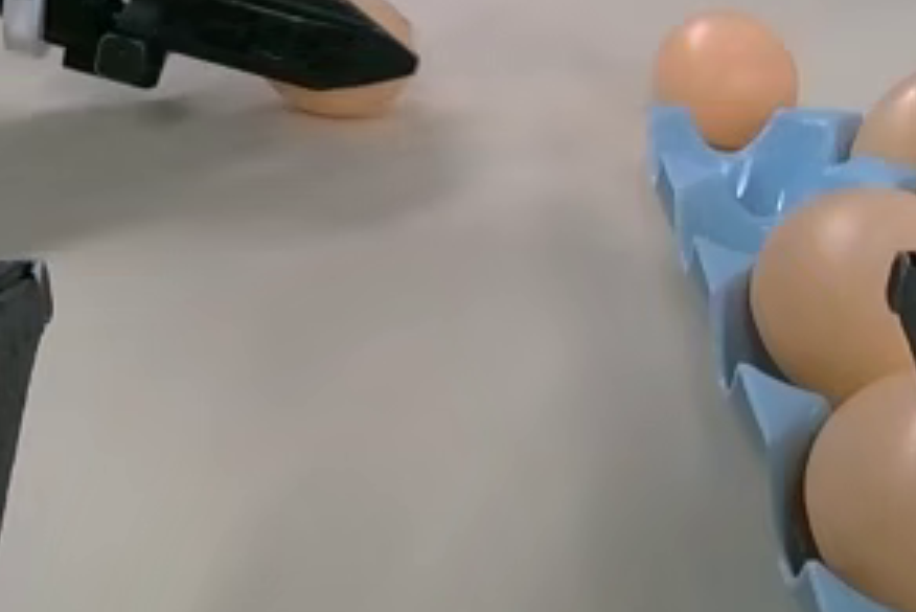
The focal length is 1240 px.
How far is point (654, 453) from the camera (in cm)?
24.4
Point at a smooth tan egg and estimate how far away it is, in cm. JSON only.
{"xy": [826, 324], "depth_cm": 21.3}
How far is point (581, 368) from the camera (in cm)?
26.9
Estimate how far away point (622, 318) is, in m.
0.289
